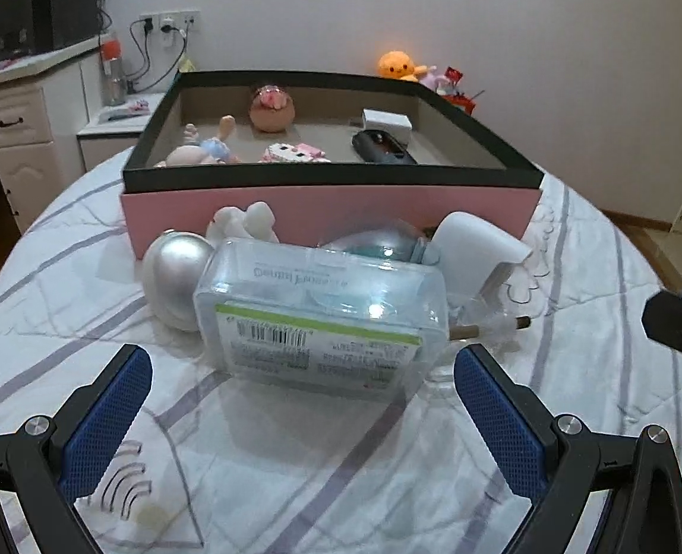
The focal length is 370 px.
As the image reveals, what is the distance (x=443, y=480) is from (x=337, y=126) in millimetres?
352

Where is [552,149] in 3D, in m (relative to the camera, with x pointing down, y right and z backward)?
(-0.620, 1.124, -1.595)

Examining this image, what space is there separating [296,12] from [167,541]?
145.5 centimetres

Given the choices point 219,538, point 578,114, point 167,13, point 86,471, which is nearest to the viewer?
point 86,471

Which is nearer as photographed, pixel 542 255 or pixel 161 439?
pixel 161 439

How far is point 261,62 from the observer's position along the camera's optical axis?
1.199 metres

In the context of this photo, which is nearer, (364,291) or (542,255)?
(364,291)

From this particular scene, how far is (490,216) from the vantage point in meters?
0.241

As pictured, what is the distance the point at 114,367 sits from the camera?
3.36 inches

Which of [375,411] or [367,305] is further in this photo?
[375,411]

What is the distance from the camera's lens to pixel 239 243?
129mm

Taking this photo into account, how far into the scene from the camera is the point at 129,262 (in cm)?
18.7

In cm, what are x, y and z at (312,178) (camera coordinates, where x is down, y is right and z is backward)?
(-5.2, -1.5, -19.0)

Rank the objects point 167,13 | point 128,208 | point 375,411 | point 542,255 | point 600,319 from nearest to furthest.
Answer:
point 375,411 < point 128,208 < point 600,319 < point 542,255 < point 167,13

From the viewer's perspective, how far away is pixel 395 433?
0.473 ft

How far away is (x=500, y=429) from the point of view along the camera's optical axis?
83 mm

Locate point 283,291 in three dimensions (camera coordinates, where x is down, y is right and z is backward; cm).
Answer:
(0.5, -1.9, -11.8)

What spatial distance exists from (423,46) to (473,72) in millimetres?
256

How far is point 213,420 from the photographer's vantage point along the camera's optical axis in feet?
0.439

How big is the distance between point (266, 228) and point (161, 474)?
11.7cm

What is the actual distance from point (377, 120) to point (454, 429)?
0.302 metres

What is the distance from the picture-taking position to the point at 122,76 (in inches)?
41.54

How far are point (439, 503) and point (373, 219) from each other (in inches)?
6.17
